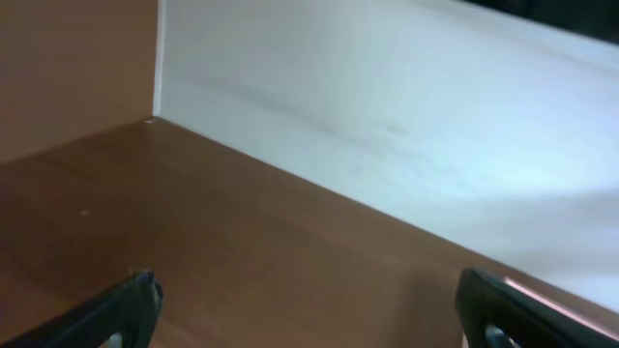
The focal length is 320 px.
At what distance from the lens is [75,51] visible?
509 millimetres

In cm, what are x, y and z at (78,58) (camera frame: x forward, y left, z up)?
(51.6, 38.5, 19.3)

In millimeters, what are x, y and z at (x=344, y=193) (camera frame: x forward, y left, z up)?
(651, -71, -39)

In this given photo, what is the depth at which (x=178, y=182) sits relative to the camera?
543mm

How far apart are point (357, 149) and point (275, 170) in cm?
17.8

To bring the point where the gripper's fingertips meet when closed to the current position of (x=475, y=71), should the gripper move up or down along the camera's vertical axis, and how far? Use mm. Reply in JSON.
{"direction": "up", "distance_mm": 195}

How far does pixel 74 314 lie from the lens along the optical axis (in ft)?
0.215

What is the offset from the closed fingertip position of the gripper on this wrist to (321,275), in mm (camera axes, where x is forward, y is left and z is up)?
(354, -17, -110)

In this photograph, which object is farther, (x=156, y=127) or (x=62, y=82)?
(x=156, y=127)

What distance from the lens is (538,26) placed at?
1.436ft

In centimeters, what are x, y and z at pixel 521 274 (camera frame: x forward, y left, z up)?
(58.1, -39.5, -18.6)

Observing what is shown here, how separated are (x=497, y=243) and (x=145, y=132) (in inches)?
28.75

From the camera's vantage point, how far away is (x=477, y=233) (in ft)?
1.935

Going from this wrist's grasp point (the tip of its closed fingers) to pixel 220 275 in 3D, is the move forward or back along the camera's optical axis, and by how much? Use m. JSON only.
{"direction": "forward", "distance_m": 0.306}

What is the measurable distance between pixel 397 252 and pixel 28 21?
65.6 cm

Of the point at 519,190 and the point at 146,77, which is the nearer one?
the point at 519,190

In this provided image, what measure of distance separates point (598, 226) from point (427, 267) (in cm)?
28.7

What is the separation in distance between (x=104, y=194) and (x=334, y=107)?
403 mm

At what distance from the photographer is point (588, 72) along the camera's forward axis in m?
0.439

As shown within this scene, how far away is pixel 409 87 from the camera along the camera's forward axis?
52.6 centimetres

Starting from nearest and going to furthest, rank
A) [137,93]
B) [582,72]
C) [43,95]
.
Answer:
[582,72]
[43,95]
[137,93]

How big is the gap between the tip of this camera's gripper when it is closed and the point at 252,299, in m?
0.322

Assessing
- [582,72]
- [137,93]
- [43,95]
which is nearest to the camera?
[582,72]

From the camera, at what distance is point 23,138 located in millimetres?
488

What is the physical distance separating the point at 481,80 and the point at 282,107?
13.68 inches

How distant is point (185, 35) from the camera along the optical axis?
0.623 m

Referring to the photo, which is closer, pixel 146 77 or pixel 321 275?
pixel 321 275
